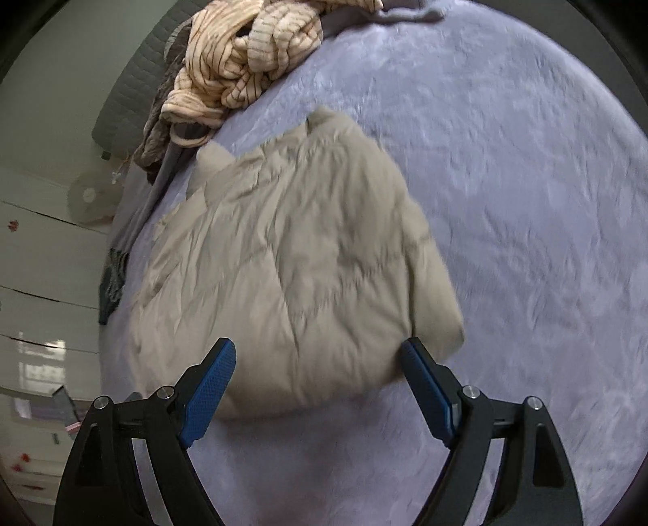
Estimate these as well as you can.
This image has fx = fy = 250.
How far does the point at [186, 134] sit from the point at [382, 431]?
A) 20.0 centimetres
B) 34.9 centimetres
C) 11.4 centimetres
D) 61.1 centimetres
D) 61.1 centimetres

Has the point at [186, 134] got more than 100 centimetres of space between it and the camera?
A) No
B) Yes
A) No

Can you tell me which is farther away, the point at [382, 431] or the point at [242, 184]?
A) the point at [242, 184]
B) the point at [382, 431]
A) the point at [242, 184]

